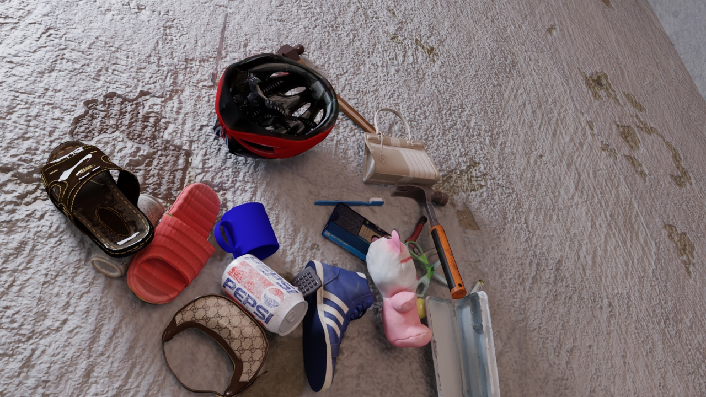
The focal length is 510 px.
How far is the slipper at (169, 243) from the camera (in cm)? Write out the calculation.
Edge pixels: (215, 192), (140, 299)
Actual size parallel to the image plane ≈ 21.6 cm
Size in pixels = √((215 - 140)² + (299 - 192)²) = 131 px
Depth = focal length × actual size / size in pixels = 510 × 21.6 / 131 = 84.1 cm
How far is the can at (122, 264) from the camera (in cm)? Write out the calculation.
Edge pixels: (153, 196), (101, 273)
Actual size parallel to the image plane ≈ 14.8 cm
Size in pixels = √((153 - 101)² + (273 - 196)²) = 93 px
Depth = focal length × actual size / size in pixels = 510 × 14.8 / 93 = 81.2 cm
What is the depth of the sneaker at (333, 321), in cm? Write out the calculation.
Edge pixels: (324, 263), (319, 391)
Actual size parallel to the image plane ≈ 22.6 cm
Size in pixels = √((324 - 319)² + (391 - 263)²) = 128 px
Depth = focal length × actual size / size in pixels = 510 × 22.6 / 128 = 90.0 cm
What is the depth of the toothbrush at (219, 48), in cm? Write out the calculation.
Edge pixels: (227, 12), (212, 83)
Actual size parallel to the image plane ≈ 14.6 cm
Size in pixels = √((227 - 212)² + (83 - 12)²) = 73 px
Depth = focal length × actual size / size in pixels = 510 × 14.6 / 73 = 102.0 cm
